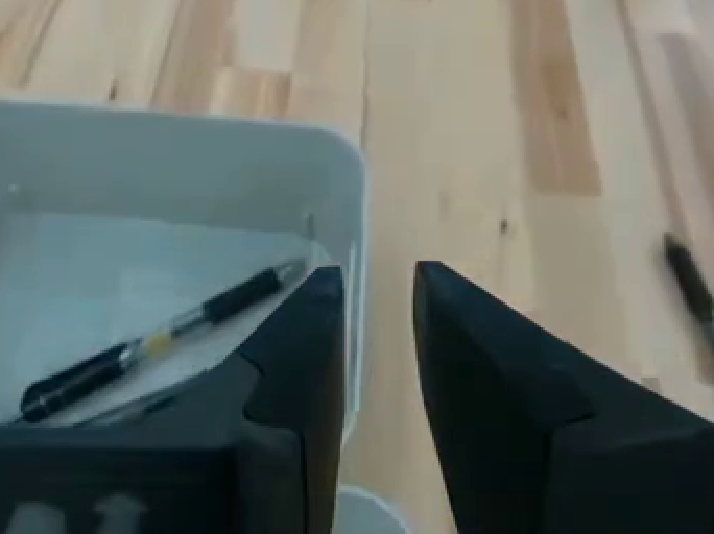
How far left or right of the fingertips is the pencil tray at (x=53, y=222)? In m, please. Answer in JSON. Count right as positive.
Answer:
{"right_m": -0.143}
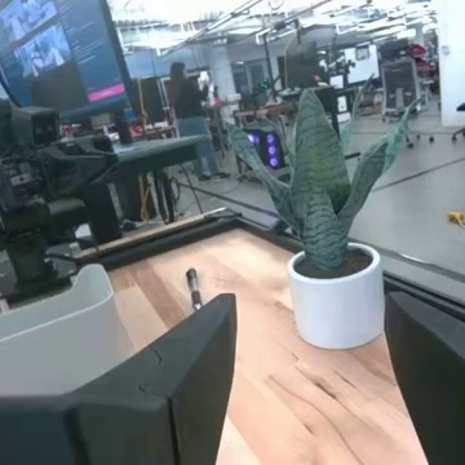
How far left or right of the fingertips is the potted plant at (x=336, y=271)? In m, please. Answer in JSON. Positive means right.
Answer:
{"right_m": 0.055}
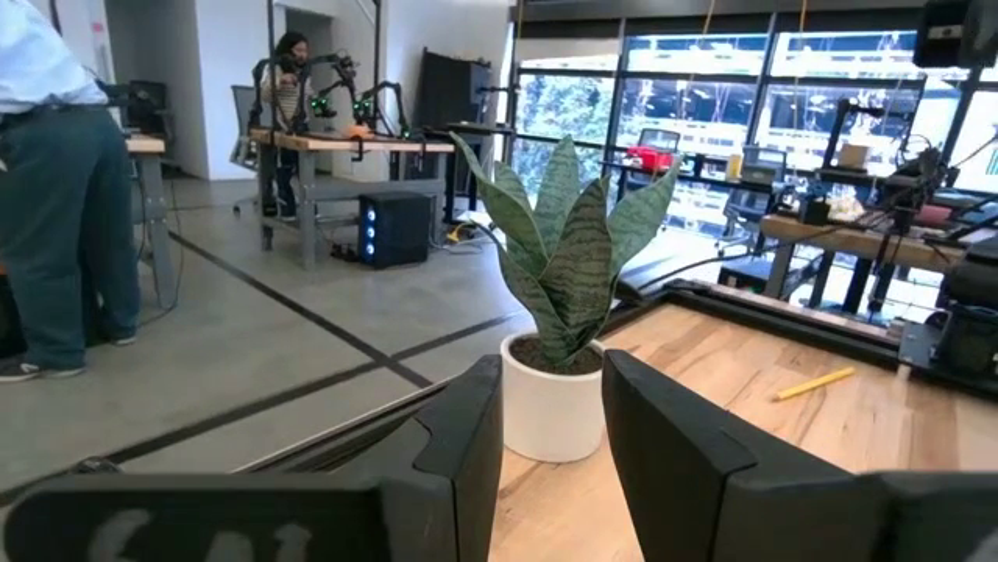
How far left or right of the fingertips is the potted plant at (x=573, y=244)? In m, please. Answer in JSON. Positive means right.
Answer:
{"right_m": 0.033}
